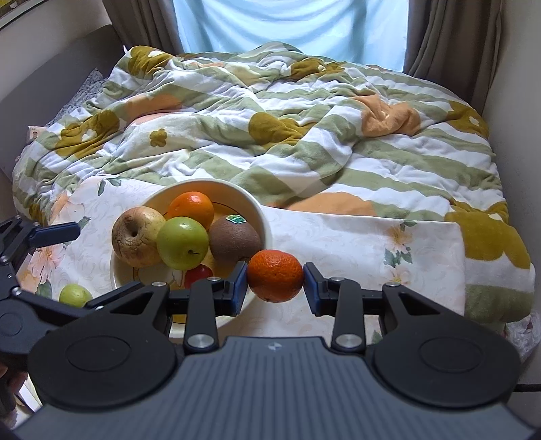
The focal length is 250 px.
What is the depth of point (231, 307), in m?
0.09
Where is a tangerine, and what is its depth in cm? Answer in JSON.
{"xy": [275, 279], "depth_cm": 12.2}
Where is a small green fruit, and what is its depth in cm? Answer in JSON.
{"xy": [75, 294], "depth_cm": 21.6}
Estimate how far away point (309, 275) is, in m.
0.12
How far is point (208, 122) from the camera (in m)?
0.69
